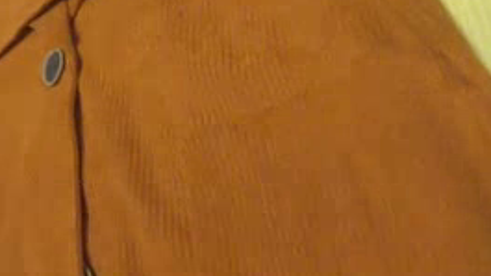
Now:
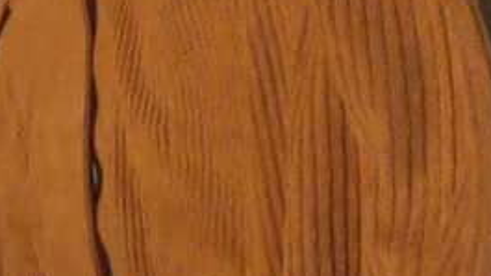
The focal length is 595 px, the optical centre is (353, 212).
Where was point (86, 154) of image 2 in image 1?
[78, 260]
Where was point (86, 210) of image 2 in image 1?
out of view
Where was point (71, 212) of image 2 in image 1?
out of view
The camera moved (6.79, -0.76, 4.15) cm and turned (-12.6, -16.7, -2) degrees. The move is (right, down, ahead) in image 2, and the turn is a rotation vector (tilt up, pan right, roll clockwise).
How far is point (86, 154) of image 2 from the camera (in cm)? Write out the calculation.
Match in image 1: (78, 260)
Lens distortion: too large to triangulate
Depth ≈ 23.5 cm
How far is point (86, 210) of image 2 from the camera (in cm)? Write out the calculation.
Match in image 1: out of view, so can't triangulate
Depth ≈ 23.6 cm
